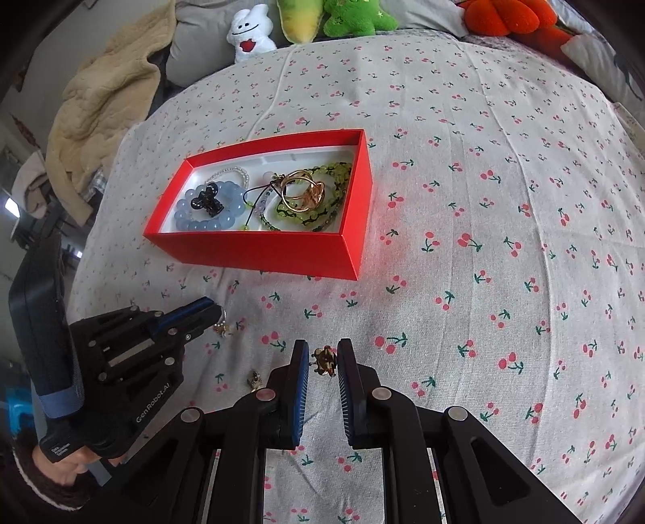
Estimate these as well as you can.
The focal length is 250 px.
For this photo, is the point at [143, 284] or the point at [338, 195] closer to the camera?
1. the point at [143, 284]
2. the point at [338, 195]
2
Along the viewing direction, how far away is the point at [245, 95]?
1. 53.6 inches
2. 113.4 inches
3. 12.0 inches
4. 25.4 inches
3
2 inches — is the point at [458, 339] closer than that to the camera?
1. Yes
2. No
2
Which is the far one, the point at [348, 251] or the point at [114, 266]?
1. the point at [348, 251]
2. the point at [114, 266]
2
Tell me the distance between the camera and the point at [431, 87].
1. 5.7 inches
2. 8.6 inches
2
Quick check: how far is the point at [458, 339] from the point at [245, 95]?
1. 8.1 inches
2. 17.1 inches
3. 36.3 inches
2
